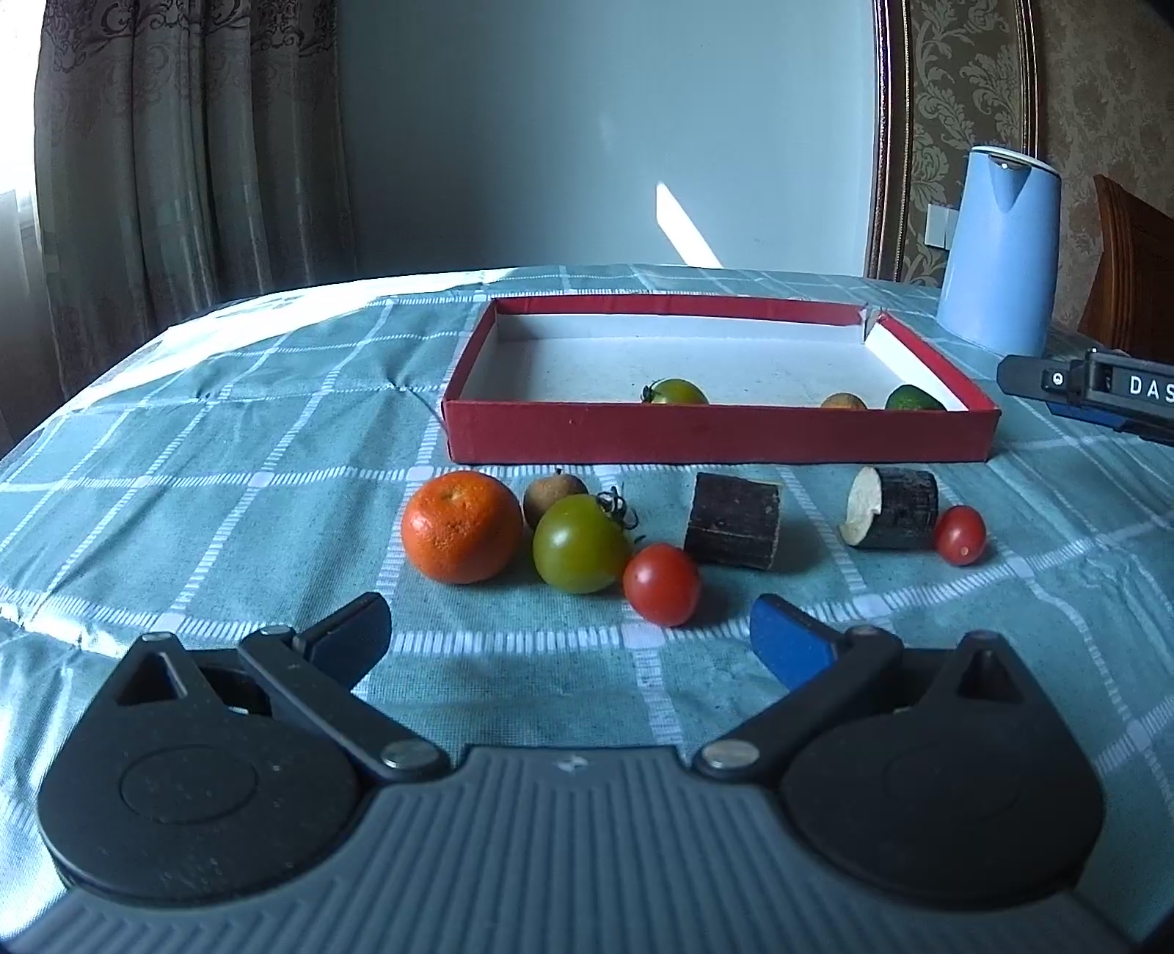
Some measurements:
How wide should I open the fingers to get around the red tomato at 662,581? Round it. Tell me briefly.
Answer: 3 cm wide.
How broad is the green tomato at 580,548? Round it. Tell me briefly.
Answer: Around 3 cm, I'd say.
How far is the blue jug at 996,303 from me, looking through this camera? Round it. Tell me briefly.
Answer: 44 cm.
